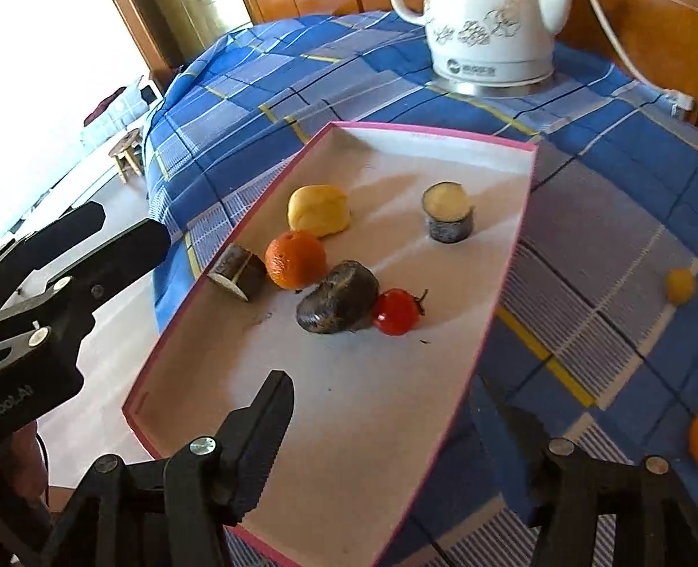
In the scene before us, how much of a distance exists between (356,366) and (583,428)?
13.2cm

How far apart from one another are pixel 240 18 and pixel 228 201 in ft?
14.62

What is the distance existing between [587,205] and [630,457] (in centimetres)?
17.7

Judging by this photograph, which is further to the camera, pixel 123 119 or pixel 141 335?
pixel 123 119

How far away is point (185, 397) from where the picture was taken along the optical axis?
217 mm

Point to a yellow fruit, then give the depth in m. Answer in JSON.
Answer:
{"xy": [320, 210], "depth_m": 0.245}

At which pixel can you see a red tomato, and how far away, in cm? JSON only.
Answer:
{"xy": [397, 312], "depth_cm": 18.3}

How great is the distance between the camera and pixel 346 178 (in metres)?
0.29

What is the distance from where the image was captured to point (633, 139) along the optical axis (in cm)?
23.1

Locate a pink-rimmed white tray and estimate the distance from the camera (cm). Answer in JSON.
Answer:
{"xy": [446, 134], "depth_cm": 25.0}

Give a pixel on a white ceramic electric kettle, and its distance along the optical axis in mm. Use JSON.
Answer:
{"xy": [489, 14], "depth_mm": 243}

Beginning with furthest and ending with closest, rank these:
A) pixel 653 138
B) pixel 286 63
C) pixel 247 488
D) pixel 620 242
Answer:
pixel 286 63 → pixel 653 138 → pixel 620 242 → pixel 247 488

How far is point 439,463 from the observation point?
155 millimetres

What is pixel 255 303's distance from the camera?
0.24 metres

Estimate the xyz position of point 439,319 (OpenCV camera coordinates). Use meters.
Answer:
(0.052, 0.021, 0.197)

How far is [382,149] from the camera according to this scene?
0.29m

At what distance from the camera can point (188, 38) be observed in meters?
3.09

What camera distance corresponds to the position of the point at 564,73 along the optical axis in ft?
1.05

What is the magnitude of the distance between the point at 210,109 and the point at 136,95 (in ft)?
5.60

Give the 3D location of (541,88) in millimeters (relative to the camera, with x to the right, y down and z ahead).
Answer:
(209, -219, 305)

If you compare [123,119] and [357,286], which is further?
[123,119]
